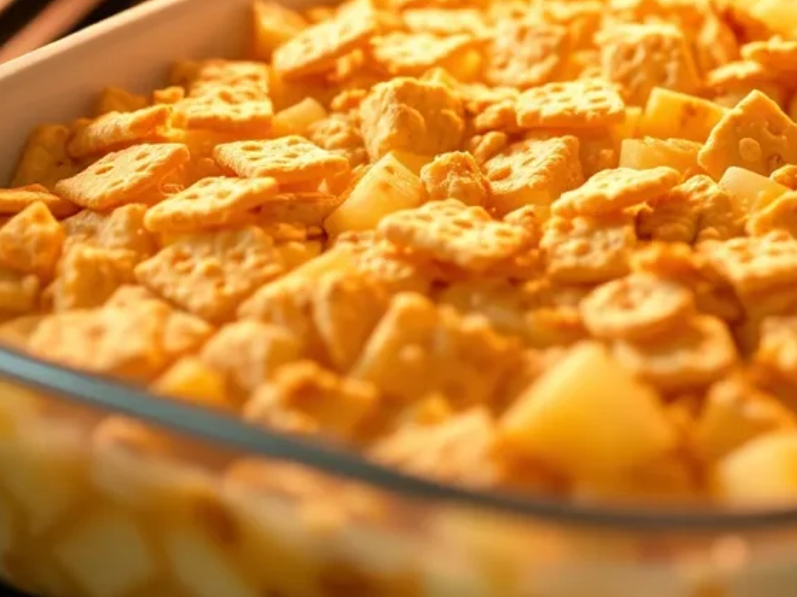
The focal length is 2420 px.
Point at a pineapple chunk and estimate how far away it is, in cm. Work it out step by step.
Pixel: (588, 417)
Edge pixels: (507, 411), (673, 422)
Size in the image = sqrt((673 - 507)^2 + (422 - 411)^2) = 166 px
Physical size ≈ 2.9 cm
Distance = focal length * physical size / size in the image = 2420 * 2.9 / 166 = 42.3 cm
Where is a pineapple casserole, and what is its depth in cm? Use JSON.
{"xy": [607, 205], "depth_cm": 48.7}
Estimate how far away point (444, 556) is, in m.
0.406
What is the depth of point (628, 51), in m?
0.553
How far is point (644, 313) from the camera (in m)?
0.456
